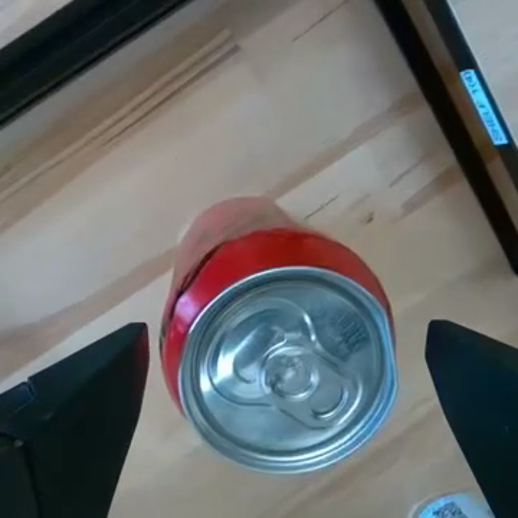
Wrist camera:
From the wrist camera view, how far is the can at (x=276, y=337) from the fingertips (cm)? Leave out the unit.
0.5
